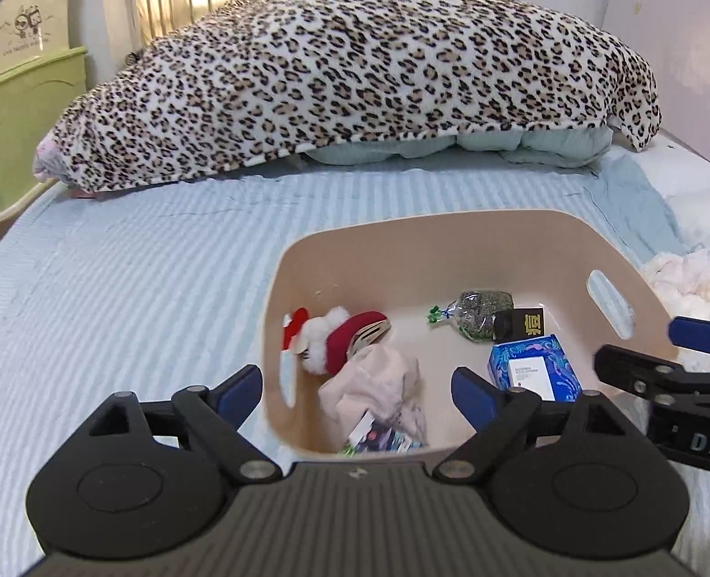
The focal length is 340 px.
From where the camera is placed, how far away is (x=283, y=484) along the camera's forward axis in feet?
0.182

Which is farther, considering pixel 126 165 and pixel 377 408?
pixel 126 165

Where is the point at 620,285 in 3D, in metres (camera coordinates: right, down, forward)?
(0.237, -0.003, 0.234)

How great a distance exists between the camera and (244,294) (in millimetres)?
385

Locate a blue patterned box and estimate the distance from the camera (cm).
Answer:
(537,361), 24.5 cm

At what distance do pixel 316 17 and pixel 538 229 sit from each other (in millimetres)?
515

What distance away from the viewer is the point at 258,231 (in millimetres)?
480

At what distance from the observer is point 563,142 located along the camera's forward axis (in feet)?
1.793

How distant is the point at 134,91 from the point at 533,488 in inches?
33.41

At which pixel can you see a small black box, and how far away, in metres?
(526, 322), 0.290 metres

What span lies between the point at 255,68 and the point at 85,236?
0.465 meters

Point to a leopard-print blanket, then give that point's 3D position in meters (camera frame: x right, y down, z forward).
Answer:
[358,70], at (0.004, -0.363, 0.482)

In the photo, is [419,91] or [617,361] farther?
[419,91]

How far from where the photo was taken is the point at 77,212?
1.986 feet

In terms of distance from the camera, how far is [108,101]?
53.5 cm

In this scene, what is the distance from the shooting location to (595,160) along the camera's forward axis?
594 mm

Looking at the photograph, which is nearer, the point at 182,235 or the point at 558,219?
the point at 558,219

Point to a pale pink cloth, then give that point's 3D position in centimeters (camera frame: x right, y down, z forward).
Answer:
(376, 379), at (1.5, 6.3, 22.9)

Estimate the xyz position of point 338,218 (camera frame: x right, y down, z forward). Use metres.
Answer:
(-0.025, -0.104, 0.495)

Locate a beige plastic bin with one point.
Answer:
[449,234]

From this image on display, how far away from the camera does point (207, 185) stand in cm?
59.5

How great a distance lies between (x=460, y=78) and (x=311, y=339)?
0.504 metres
